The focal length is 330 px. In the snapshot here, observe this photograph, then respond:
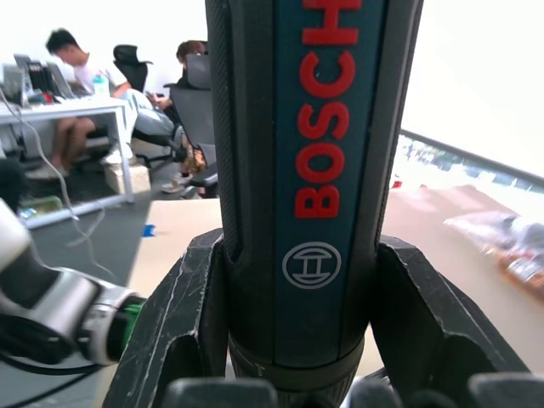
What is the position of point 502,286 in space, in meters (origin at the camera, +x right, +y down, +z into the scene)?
(0.341, 0.128, 0.485)

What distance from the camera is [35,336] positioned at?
10.39 inches

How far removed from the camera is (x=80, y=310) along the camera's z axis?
286 mm

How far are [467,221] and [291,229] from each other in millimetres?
672

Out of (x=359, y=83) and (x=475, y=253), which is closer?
(x=359, y=83)

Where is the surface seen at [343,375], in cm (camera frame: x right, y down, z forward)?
(1.9, 4.5, 8.5)

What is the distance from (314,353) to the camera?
7.8 centimetres

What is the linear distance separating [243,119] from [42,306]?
0.301 metres

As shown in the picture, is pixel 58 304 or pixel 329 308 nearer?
pixel 329 308

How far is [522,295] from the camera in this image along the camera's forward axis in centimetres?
47.0

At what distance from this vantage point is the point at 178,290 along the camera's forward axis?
0.063m

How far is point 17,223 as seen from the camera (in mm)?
267

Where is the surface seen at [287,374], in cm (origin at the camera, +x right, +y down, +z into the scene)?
(0.4, 4.2, 8.0)

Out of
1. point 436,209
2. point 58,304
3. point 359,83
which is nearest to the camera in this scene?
point 359,83

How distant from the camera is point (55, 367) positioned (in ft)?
0.992

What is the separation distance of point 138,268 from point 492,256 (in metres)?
0.557

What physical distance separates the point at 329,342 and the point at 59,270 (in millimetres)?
307

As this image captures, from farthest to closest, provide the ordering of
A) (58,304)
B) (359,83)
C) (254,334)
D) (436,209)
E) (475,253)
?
(436,209), (475,253), (58,304), (254,334), (359,83)

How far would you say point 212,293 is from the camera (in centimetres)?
6.5

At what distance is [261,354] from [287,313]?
16mm

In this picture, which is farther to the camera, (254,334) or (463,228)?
(463,228)

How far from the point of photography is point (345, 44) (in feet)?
0.175
